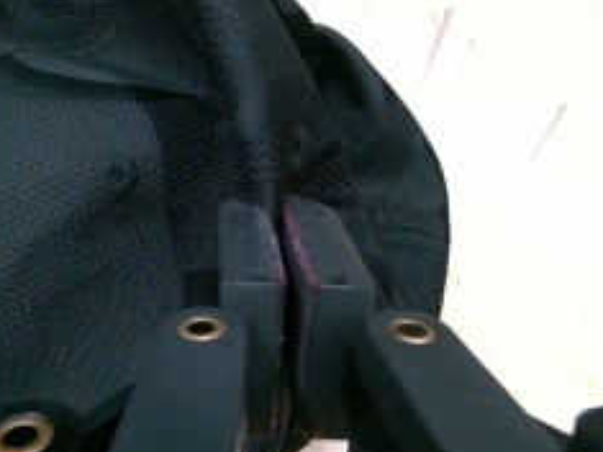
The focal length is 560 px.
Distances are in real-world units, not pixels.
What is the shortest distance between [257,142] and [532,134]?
15.9 cm

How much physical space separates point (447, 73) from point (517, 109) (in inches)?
1.22

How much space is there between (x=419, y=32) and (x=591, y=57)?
0.075 metres

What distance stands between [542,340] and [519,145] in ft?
0.260

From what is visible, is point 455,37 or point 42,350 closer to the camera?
point 42,350

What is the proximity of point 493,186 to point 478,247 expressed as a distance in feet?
0.093

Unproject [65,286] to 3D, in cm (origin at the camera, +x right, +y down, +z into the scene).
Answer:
(-4.9, 1.2, 11.0)

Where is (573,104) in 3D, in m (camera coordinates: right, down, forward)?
(0.110, -0.050, 0.243)

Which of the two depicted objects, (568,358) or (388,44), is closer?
(568,358)

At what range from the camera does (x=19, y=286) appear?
105 millimetres

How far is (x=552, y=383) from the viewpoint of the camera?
180 mm

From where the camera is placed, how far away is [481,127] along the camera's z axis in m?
0.230

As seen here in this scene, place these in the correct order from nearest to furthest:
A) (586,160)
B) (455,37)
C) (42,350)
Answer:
(42,350), (586,160), (455,37)

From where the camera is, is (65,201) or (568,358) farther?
(568,358)

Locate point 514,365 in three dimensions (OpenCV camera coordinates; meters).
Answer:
(0.064, 0.043, 0.181)

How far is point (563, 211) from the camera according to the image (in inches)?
8.40

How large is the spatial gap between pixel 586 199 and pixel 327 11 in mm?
131

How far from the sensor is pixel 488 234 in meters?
0.203

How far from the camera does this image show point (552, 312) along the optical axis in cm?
19.2

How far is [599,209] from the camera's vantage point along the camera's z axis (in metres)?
0.217

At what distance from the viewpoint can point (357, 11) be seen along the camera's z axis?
0.256 meters

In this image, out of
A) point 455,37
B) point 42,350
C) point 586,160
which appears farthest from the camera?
point 455,37

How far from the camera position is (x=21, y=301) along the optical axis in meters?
0.105
